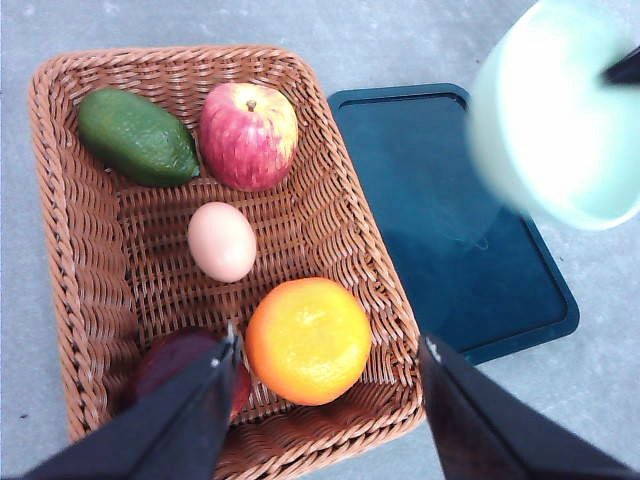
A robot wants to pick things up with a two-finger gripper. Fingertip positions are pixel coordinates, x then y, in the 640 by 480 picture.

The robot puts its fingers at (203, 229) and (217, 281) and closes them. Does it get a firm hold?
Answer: No

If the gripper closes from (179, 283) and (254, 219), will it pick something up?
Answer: Yes

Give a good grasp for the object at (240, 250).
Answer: [[171, 254], [266, 250]]

